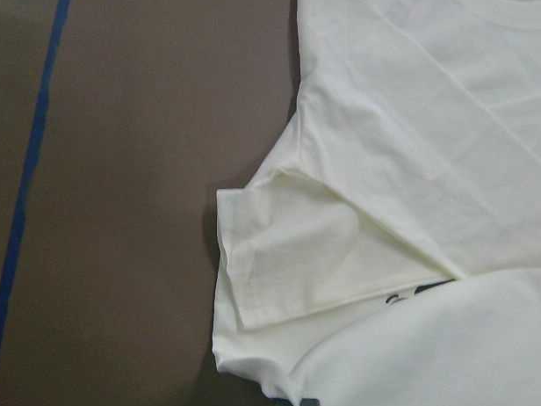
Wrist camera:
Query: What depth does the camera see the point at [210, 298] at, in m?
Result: It's 0.33 m away.
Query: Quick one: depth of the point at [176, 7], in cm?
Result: The camera is 35 cm from the point at [176, 7].
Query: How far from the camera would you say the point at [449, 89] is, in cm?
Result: About 37 cm.
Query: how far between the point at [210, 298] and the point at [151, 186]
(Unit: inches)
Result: Somewhere around 4 in.
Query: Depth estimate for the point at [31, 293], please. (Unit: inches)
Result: That's 12 in.
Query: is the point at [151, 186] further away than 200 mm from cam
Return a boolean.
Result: true
